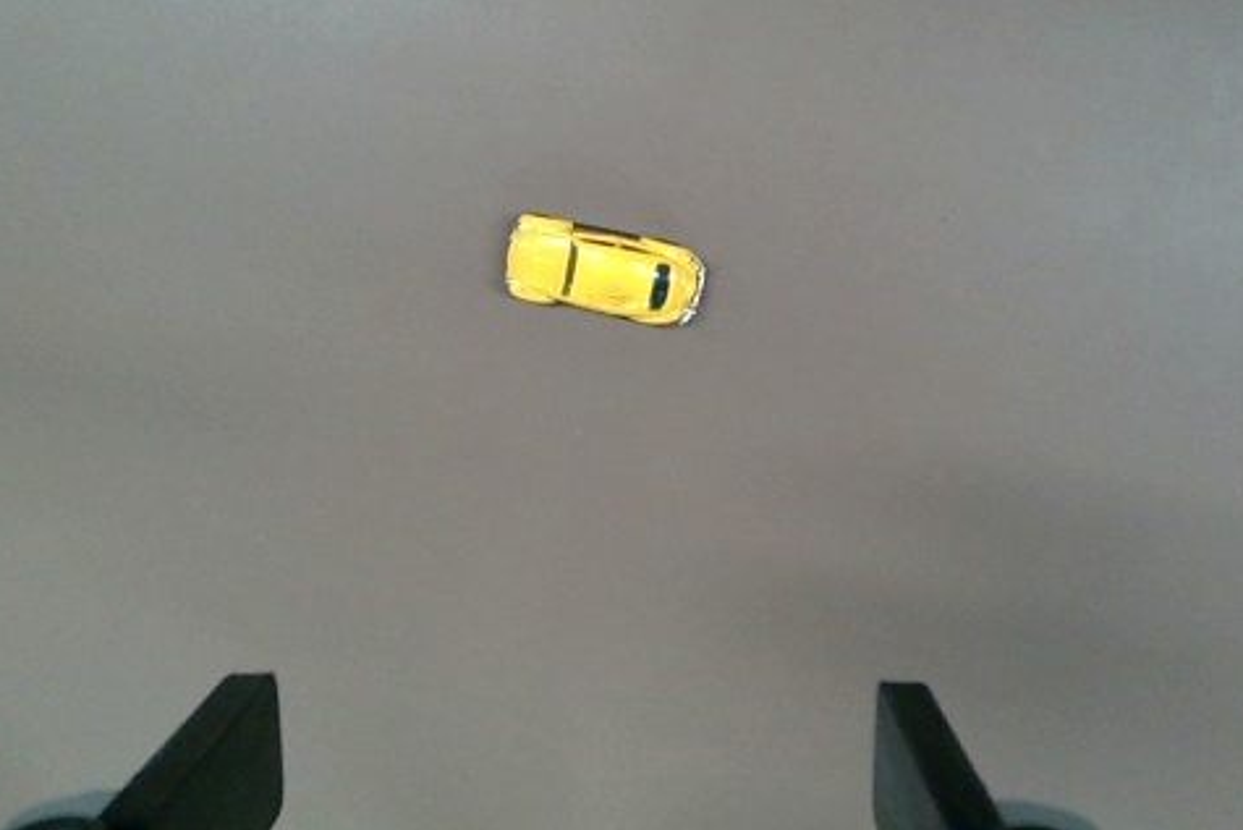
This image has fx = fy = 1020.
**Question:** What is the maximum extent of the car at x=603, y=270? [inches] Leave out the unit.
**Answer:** 4.4

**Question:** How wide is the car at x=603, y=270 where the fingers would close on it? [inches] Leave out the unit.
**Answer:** 1.8

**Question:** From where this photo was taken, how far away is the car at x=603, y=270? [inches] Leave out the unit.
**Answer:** 21.5

